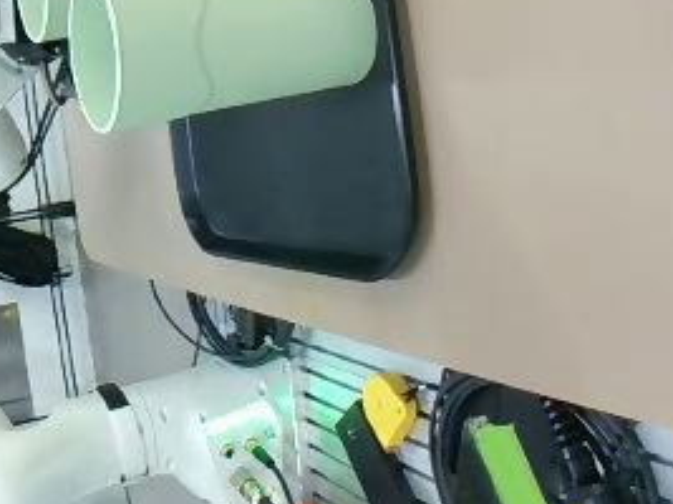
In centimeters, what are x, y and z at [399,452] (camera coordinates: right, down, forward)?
(6.1, 18.7, 84.3)

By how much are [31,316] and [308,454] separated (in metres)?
3.423

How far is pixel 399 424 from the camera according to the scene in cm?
81.8

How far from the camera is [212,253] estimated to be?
72.7cm

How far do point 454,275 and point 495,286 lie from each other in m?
0.032

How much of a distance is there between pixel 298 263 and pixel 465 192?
175 mm

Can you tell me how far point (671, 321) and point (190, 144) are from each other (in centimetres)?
49.7

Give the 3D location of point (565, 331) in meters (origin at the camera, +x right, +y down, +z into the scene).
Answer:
(0.108, 0.038, 0.421)

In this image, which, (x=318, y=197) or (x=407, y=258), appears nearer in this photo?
(x=407, y=258)

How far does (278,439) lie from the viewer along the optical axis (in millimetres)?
1007

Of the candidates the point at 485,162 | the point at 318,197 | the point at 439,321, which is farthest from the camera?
the point at 318,197

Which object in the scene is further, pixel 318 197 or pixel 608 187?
pixel 318 197

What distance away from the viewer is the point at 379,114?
20.48 inches

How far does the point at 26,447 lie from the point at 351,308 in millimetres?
481

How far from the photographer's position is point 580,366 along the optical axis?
1.363 ft

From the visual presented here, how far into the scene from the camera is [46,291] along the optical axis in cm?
415.3

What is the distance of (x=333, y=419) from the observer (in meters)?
0.944

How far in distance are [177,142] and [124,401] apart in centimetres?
35.4

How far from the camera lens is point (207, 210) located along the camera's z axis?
0.759 metres

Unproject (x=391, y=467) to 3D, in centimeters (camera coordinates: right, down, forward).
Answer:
(5.5, 20.1, 84.1)

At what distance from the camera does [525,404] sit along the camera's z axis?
2.109 feet

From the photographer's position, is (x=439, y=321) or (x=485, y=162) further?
(x=439, y=321)

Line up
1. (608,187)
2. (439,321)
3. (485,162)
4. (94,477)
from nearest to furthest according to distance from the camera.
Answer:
(608,187) < (485,162) < (439,321) < (94,477)
